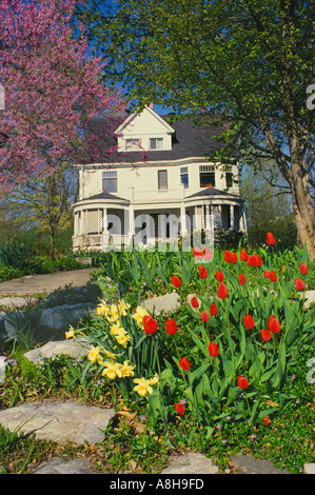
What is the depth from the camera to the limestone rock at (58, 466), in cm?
231.4
